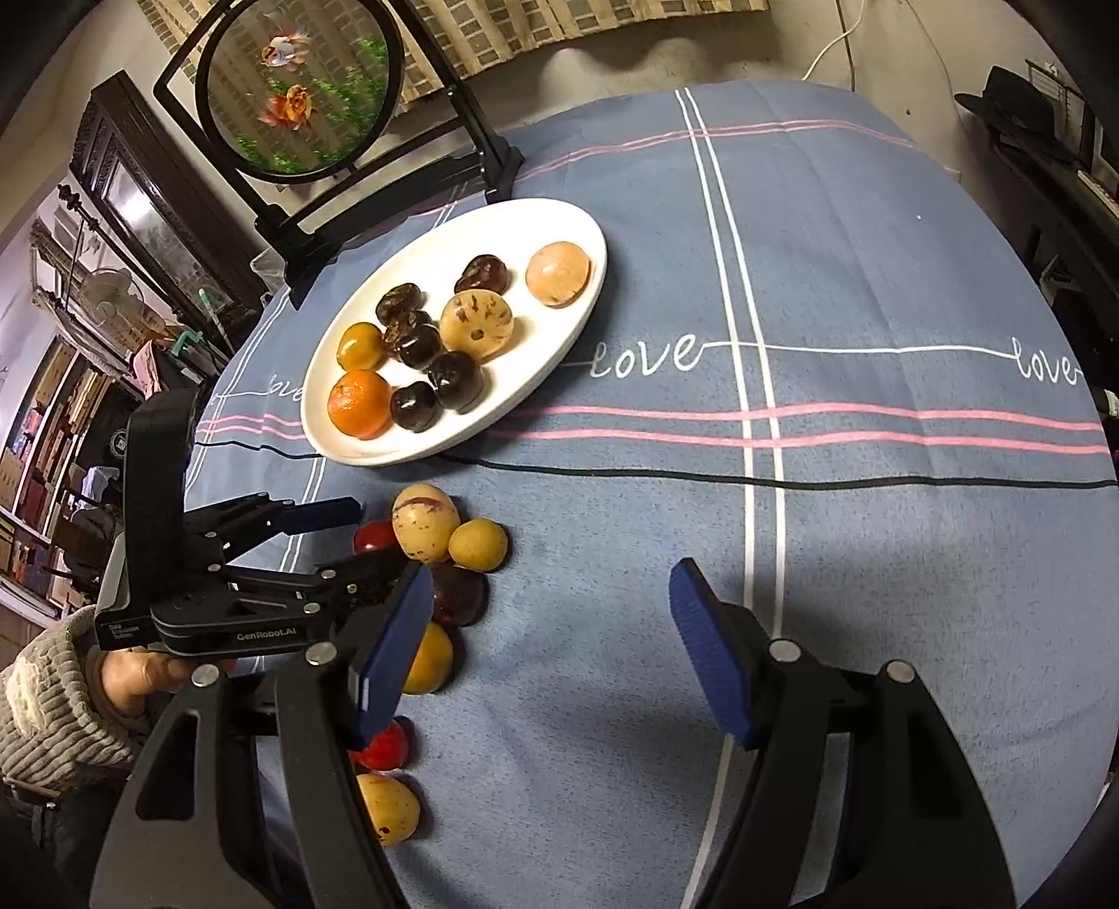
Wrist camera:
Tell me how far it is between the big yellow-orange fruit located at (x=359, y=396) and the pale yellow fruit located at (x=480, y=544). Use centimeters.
Approximately 13.5 cm
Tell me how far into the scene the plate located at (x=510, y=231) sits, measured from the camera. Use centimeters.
Approximately 32.4 cm
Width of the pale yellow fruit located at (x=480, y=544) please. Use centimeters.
Approximately 2.8 cm
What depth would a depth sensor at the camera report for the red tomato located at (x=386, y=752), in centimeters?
Approximately 15.6 cm
